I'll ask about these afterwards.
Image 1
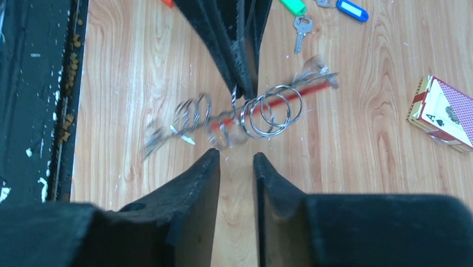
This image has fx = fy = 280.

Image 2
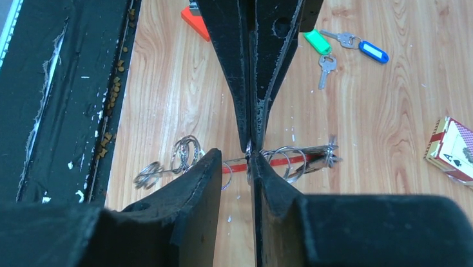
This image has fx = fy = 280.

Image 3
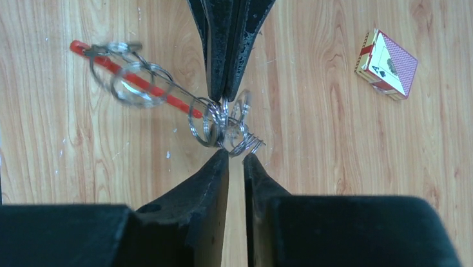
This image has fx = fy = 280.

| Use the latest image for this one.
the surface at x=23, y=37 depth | 24.3 centimetres |
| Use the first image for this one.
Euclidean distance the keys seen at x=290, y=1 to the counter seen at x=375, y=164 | 23.5 centimetres |
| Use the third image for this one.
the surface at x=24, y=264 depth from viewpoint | 3.1 centimetres |
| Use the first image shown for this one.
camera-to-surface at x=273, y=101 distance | 33.2 centimetres |
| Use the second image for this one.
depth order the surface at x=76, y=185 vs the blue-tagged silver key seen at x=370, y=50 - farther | the blue-tagged silver key seen at x=370, y=50 |
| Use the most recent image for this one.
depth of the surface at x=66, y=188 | 25.6 centimetres |
